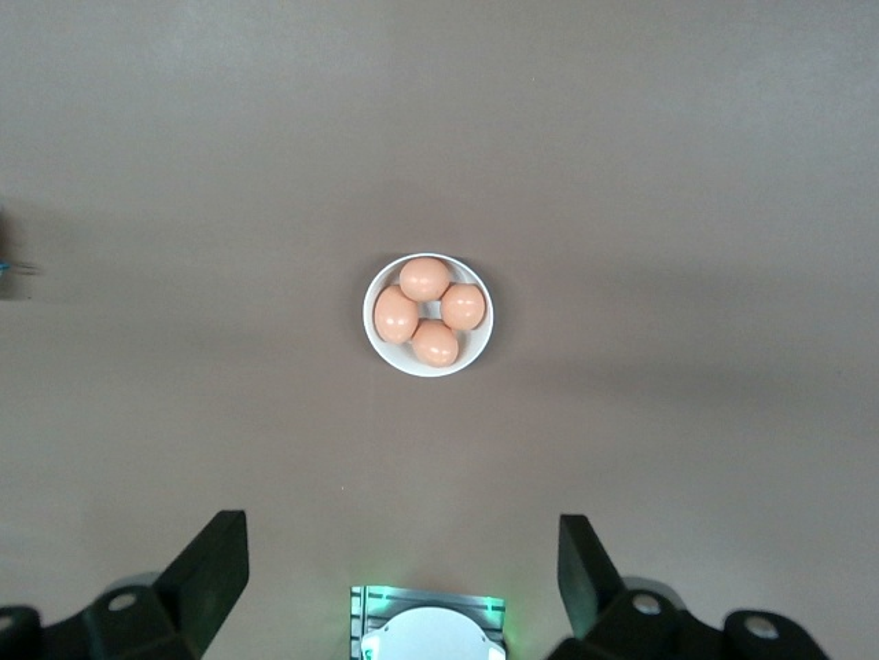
can u tell if the egg bowl at pixel (398, 356) is left or right of gripper Left.
The egg bowl at pixel (398, 356): still ahead of the fingertips after they advance 200 millimeters in the direction they face? yes
